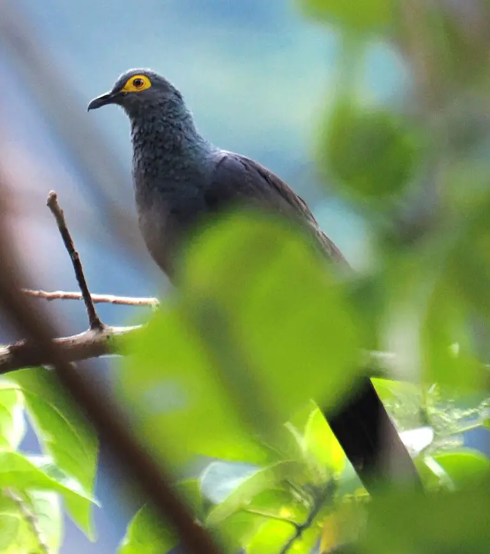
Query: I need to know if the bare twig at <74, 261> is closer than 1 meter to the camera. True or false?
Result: True
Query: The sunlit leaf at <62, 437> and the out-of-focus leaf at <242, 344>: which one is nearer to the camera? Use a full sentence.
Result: Between the sunlit leaf at <62, 437> and the out-of-focus leaf at <242, 344>, the one closer to the camera is the out-of-focus leaf.
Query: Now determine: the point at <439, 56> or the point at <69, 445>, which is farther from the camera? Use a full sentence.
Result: Out of the point at <439, 56> and the point at <69, 445>, the one further from the camera is the point at <69, 445>.
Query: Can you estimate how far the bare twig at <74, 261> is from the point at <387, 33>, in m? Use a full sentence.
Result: Measured in 3D, the distance from the point at <387, 33> to the bare twig at <74, 261> is 0.388 meters.
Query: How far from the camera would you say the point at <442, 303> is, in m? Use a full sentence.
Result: Seen from the camera, the point at <442, 303> lies at a depth of 0.339 meters.
